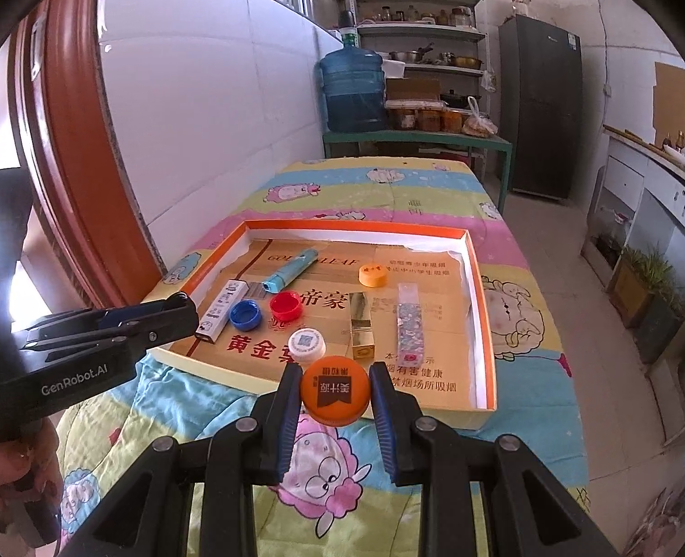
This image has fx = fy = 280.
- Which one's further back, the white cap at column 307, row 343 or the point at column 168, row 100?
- The point at column 168, row 100
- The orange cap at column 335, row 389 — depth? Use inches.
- Roughly 4.1 in
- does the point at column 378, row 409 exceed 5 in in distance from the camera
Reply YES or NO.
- NO
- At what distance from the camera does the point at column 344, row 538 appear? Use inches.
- Roughly 4.4 in
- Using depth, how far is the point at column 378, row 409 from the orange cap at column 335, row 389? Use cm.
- Roughly 2.2 cm
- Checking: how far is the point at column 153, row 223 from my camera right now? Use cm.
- Roughly 33.5 cm
